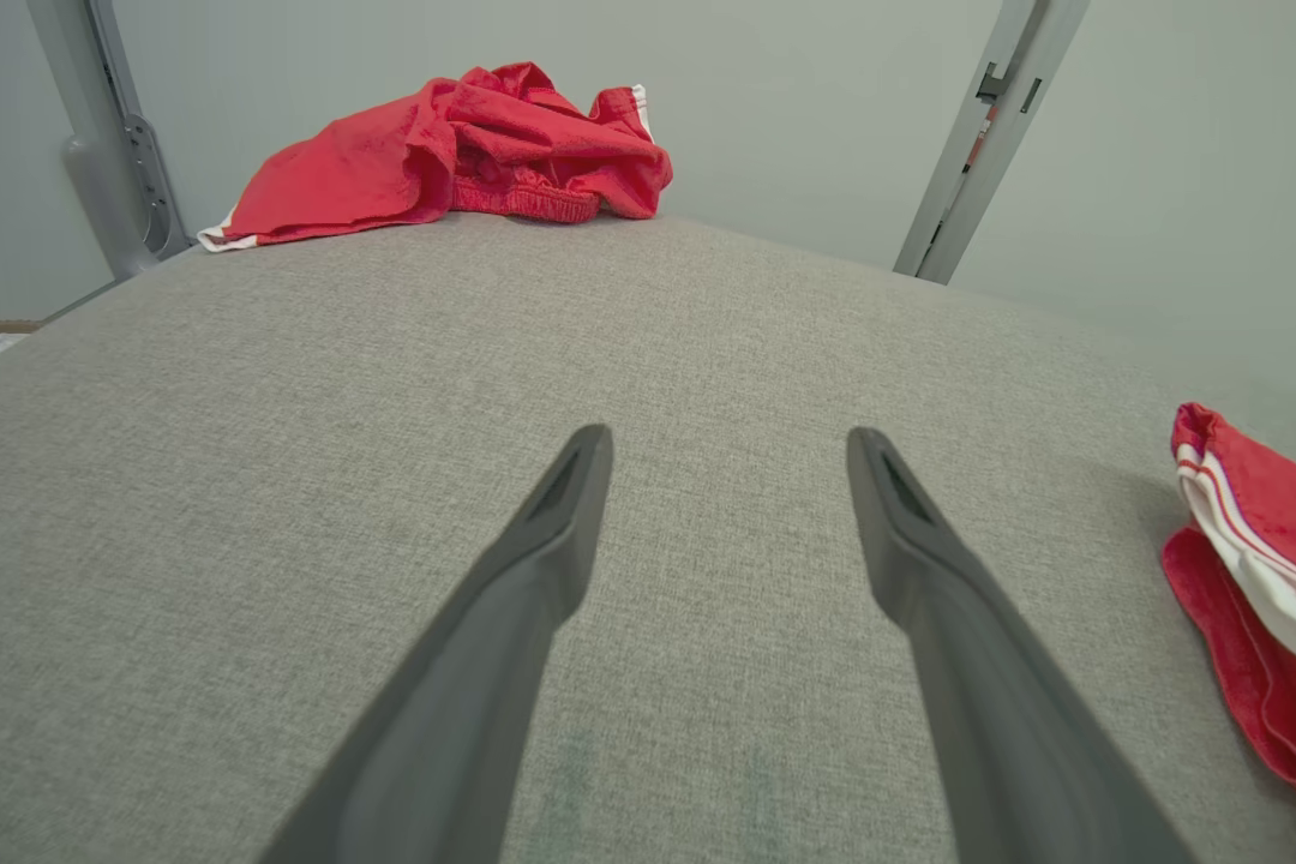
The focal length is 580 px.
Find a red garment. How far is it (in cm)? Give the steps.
Pixel: (485, 145)
Endpoints: (426, 84), (436, 219)
Apparent size = sqrt((436 - 426)**2 + (219 - 84)**2) = 135 px
Actual size ~ 8.4 cm
Depth = focal length * actual size / apparent size = 580 * 8.4 / 135 = 36.1 cm
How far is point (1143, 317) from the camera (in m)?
0.745
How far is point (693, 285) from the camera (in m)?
0.342
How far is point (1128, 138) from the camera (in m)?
0.625
